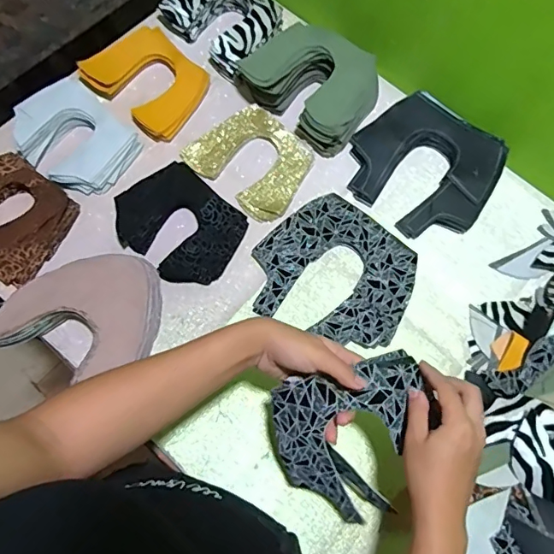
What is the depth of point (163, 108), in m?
0.674
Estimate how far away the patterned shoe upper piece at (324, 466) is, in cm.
48.3
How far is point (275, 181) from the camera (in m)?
0.667
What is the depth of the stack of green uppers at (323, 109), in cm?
67.8
